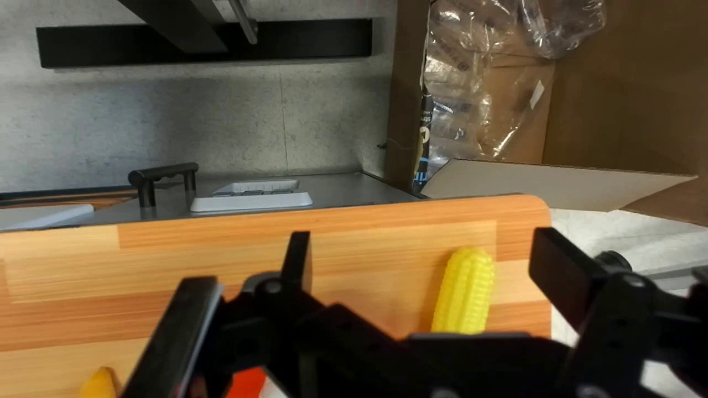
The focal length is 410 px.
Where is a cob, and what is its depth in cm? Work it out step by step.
Position in the image: (463, 289)
Edges: (440, 286), (491, 297)
Size in pixels = sqrt((491 - 440)^2 + (297 - 286)^2) = 52 px
Actual size: about 3.3 cm
Depth = focal length * actual size / size in pixels = 410 * 3.3 / 52 = 26.0 cm
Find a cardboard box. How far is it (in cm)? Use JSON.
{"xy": [625, 82], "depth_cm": 65.3}
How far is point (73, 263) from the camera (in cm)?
25.9
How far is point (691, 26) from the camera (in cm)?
53.9
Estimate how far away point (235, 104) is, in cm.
77.4
